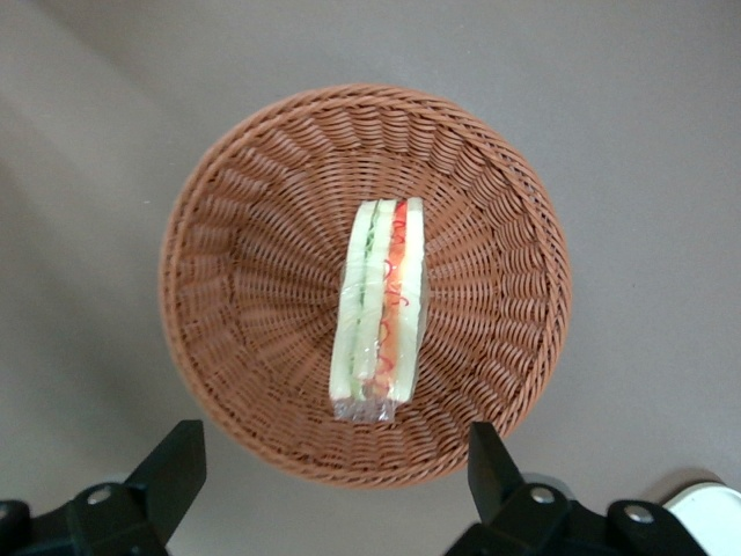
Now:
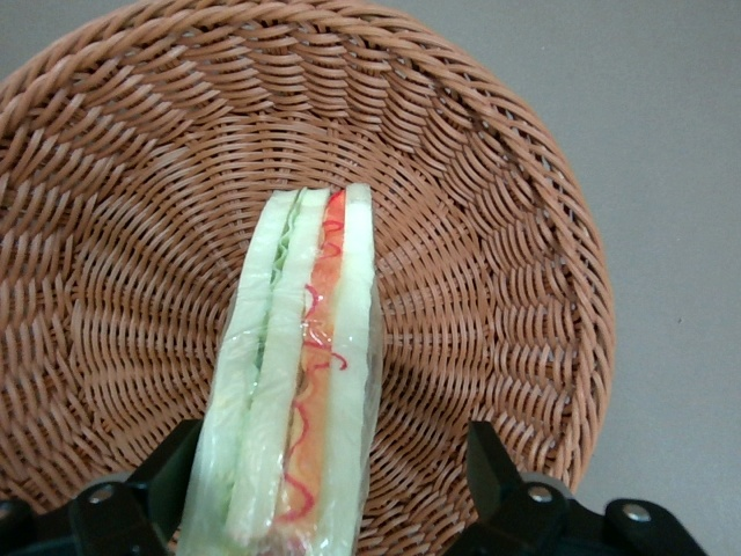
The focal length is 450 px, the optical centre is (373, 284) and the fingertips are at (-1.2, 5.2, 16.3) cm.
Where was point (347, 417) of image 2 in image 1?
[409, 328]
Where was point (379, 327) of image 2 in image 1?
[426, 284]
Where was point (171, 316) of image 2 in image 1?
[296, 278]
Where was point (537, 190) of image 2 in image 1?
[524, 203]
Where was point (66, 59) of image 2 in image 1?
[250, 131]
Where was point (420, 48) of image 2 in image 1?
[454, 119]
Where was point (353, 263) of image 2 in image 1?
[412, 248]
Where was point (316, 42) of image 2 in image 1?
[391, 115]
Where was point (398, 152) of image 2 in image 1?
[440, 173]
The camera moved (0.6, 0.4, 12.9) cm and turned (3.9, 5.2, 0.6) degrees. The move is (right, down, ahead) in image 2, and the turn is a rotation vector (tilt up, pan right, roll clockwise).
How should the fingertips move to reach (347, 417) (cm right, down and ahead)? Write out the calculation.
Match in image 1: (409, 328)
Lens distortion: small
With the camera's turn undone = (409, 328) rotated by (-3.9, -5.2, -0.6) degrees = (369, 359)
Parallax in y = 359 - 417 = -58 px
Pixels from centre = 359 - 284 = 75 px
Depth = (focal length * move down - pixels from centre * move ahead) / parallax = (450 * 0.4 - 75 * 12.9) / (-58) = (180 - 967.5) / (-58) = -787.5 / (-58) = 13.6 cm
Right of the camera = (x - centre x) * depth / focal length = (347 - 373) * 13.6 / 450 = -0.8 cm
Down from the camera = (y - centre y) * depth / focal length = (417 - 284) * 13.6 / 450 = 4.0 cm
From the fingertips = (right, down, depth) - fingertips = (-0.8, 4.0, 13.6) - (-1.2, 5.2, 16.3) = (0.4, -1.2, -2.7) cm
Would closing now pinch that exact spot? maybe
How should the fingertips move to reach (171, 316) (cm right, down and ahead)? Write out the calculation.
Match in image 1: (296, 278)
Lens distortion: small
With the camera's turn undone = (296, 278) rotated by (-3.9, -5.2, -0.6) degrees = (253, 310)
Parallax in x = 253 - 171 = 82 px
Pixels from centre = 253 - 373 = -120 px
Depth = (focal length * move right - pixels from centre * move ahead) / parallax = (450 * 0.6 - (-120) * 12.9) / 82 = (270 - (-1548)) / 82 = 1818 / 82 = 22.2 cm
Right of the camera = (x - centre x) * depth / focal length = (171 - 373) * 22.2 / 450 = -10.0 cm
Down from the camera = (y - centre y) * depth / focal length = (316 - 284) * 22.2 / 450 = 1.6 cm
From the fingertips = (right, down, depth) - fingertips = (-10.0, 1.6, 22.2) - (-1.2, 5.2, 16.3) = (-8.8, -3.6, 5.9) cm
Would closing now pinch that exact spot? no
